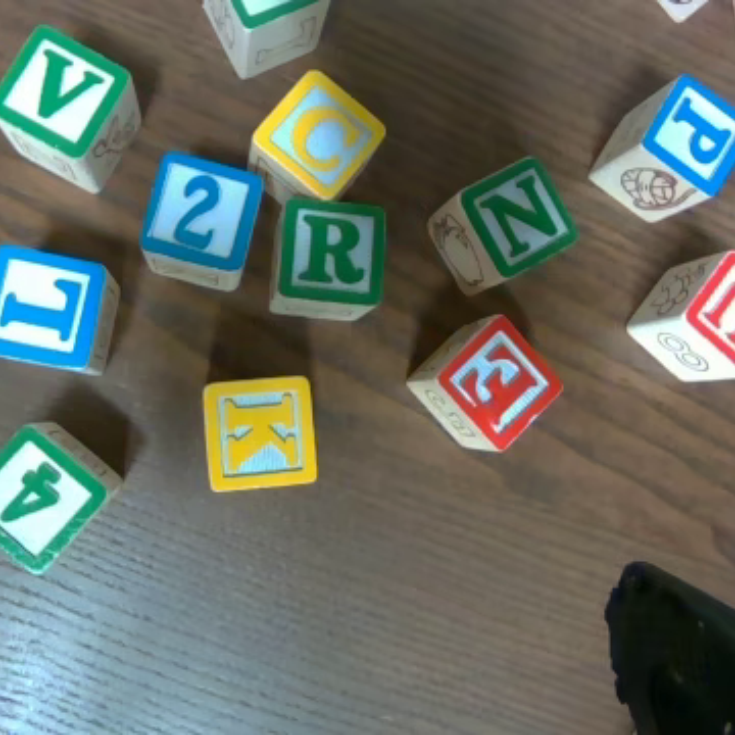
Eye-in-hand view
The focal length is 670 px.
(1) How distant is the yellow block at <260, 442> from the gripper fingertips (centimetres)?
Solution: 9 centimeters.
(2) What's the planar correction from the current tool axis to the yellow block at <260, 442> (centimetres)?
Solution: Left by 1 centimeter, then down by 3 centimeters.
